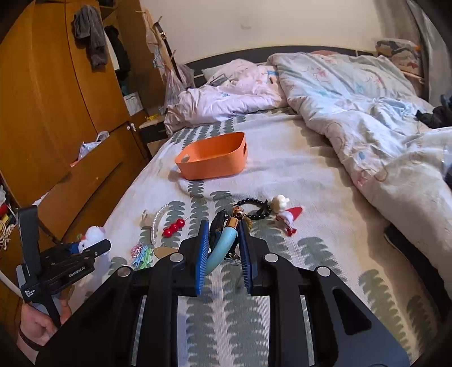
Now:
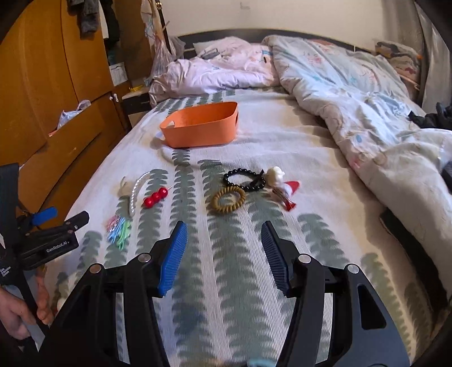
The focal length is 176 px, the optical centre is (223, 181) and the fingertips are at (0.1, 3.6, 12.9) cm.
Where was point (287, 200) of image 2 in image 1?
[288, 226]
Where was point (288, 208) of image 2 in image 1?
[289, 234]
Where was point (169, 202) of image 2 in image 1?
[186, 231]
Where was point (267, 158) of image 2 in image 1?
[274, 187]
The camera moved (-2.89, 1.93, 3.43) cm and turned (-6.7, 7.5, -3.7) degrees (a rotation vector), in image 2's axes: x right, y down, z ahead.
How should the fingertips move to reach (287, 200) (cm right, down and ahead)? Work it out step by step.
Match in image 1: (288, 226)
Lens distortion: small
With the camera's turn undone = (288, 226) rotated by (6.7, -7.5, 3.7) degrees = (260, 206)
Shift in x = 260 - 287 = -27 px
Pixels from centre = 260 - 223 = 37 px
Depth = (focal length * move right - pixels from centre * move ahead) / shift = (176 * (-2.89) - 37 * 3.43) / (-27) = (-508.64 - 126.91) / (-27) = -635.55 / (-27) = 23.5 cm
Right of the camera ≈ 9.1 cm
Down from the camera ≈ 2.7 cm
Offset = (right, down, depth) - fingertips = (9.1, 2.7, 23.5) - (0.1, 3.6, 12.9) = (9.0, -0.9, 10.6) cm
Would the fingertips close on that exact spot? no
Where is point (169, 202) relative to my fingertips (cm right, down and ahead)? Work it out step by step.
Match in image 1: (186, 231)
Lens distortion: small
With the camera's turn undone = (186, 231) rotated by (6.7, -7.5, 3.7) degrees = (160, 208)
Shift in x = 160 - 169 = -9 px, too small to triangulate
Estimated depth ≈ 30.9 cm
Right of the camera ≈ -9.8 cm
Down from the camera ≈ 3.9 cm
Offset = (right, down, depth) - fingertips = (-9.8, 3.9, 30.9) - (0.1, 3.6, 12.9) = (-9.9, 0.3, 18.0) cm
Would the fingertips close on that exact spot? no
